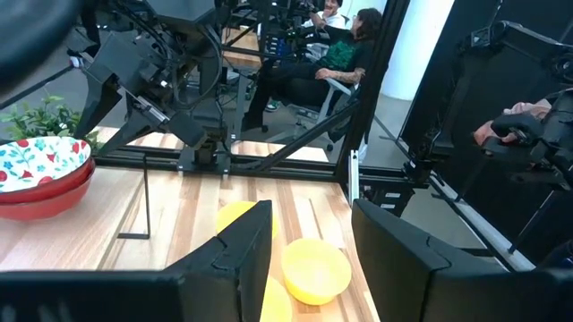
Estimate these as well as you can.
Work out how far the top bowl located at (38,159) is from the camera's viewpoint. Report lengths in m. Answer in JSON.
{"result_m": 0.365}
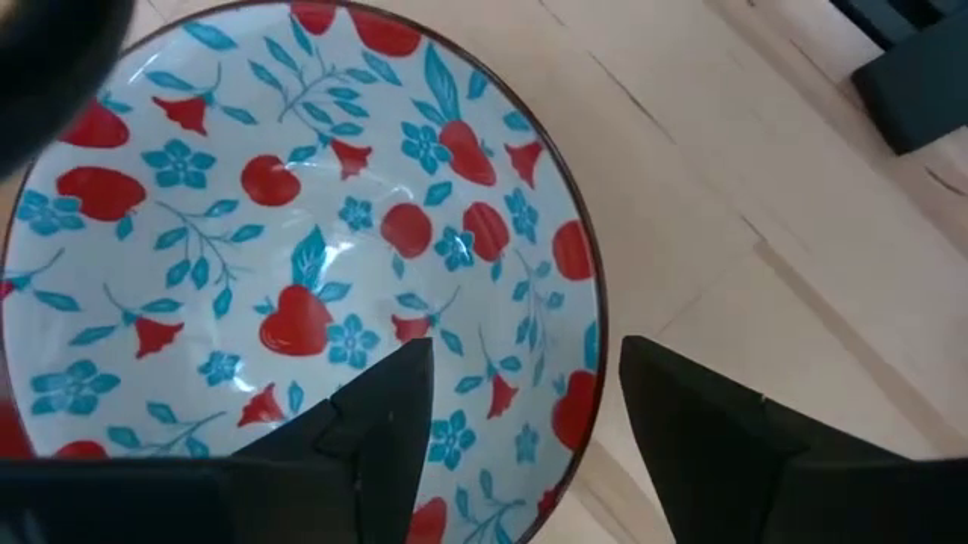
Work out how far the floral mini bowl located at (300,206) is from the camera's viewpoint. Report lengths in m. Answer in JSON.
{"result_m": 0.132}
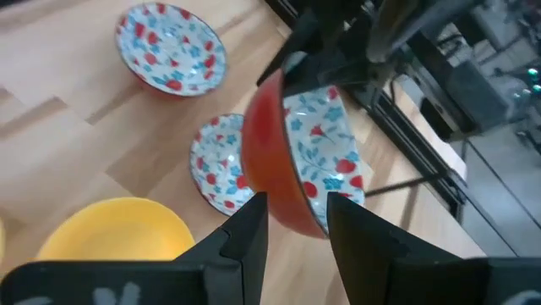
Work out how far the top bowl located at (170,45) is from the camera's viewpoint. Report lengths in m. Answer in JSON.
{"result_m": 0.346}
